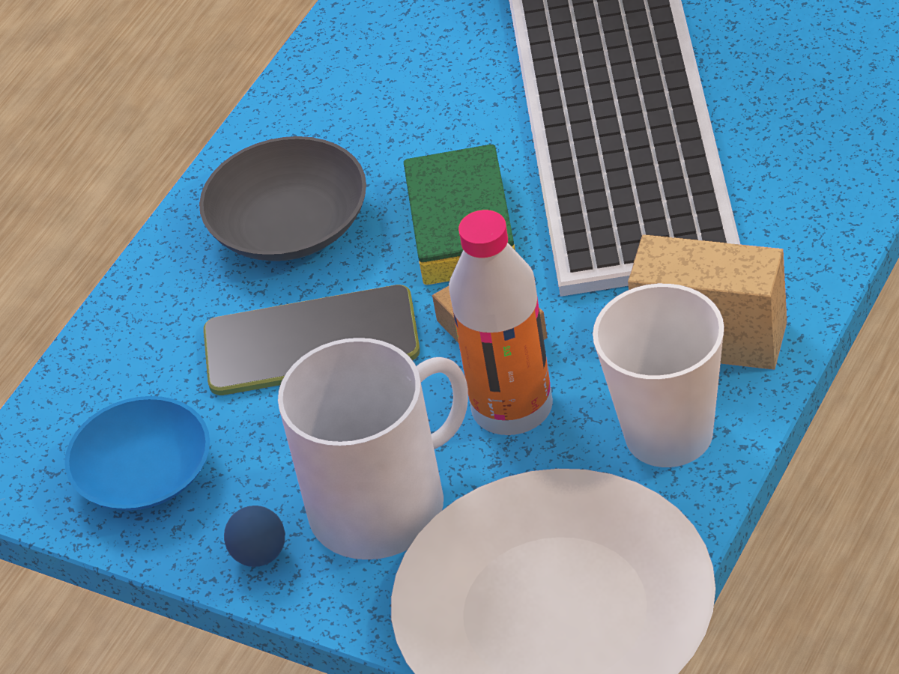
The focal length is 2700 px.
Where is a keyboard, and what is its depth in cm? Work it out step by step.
Location: (618, 133)
Edge pixels: (535, 148), (709, 118)
Span in the image = sqrt((709 - 535)^2 + (148 - 118)^2) = 177 px
Physical span ≈ 12.9 cm
Depth = focal length * physical span / span in the image = 2700 * 12.9 / 177 = 196.8 cm
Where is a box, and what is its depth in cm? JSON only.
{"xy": [728, 286], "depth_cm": 178.2}
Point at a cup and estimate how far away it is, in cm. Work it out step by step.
Location: (658, 347)
Edge pixels: (658, 284), (658, 466)
Span in the image = 466 - 284 = 182 px
Physical span ≈ 12.1 cm
Depth = focal length * physical span / span in the image = 2700 * 12.1 / 182 = 179.5 cm
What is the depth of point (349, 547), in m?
1.751
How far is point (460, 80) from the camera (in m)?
2.066
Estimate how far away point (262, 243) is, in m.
1.966
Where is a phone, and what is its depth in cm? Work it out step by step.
Location: (300, 329)
Edge pixels: (206, 358), (415, 321)
Span in the image = sqrt((415 - 206)^2 + (358 - 321)^2) = 212 px
Physical span ≈ 14.8 cm
Depth = focal length * physical span / span in the image = 2700 * 14.8 / 212 = 188.5 cm
